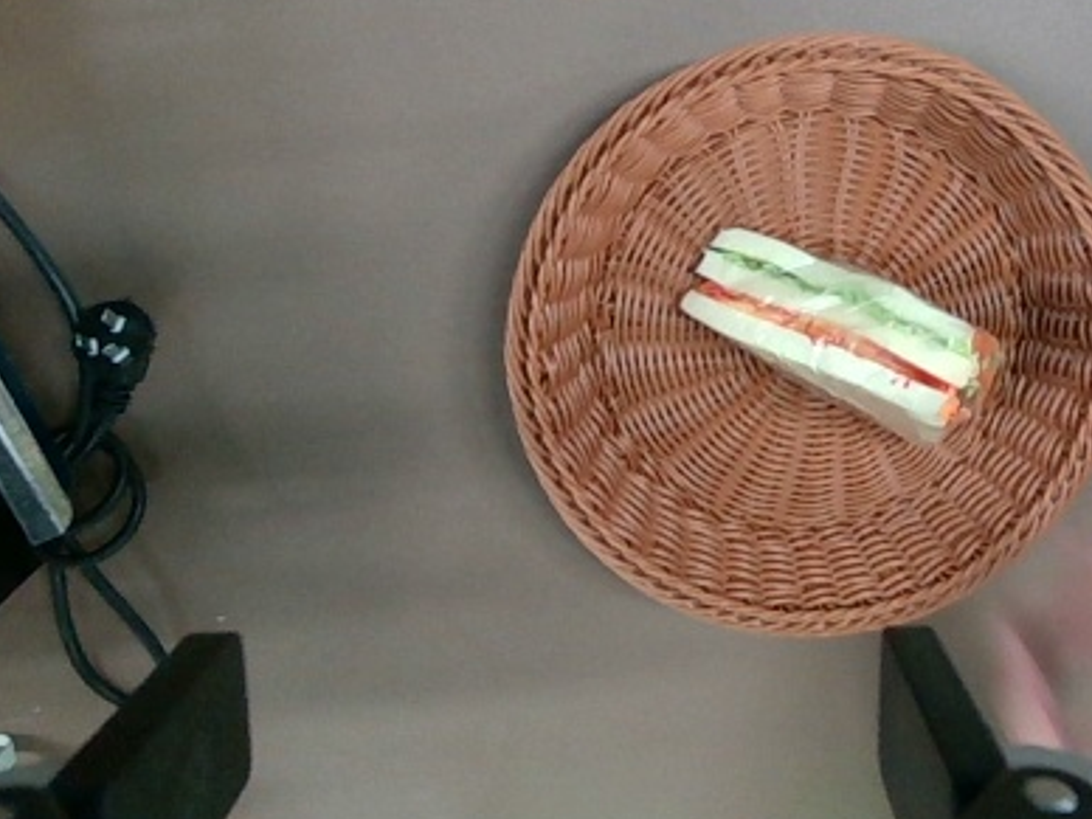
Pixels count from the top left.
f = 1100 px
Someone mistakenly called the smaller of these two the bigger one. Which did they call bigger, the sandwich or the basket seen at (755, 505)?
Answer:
the sandwich
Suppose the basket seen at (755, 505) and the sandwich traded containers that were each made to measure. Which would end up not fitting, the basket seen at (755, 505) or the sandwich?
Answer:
the basket
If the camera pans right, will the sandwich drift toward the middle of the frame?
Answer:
yes
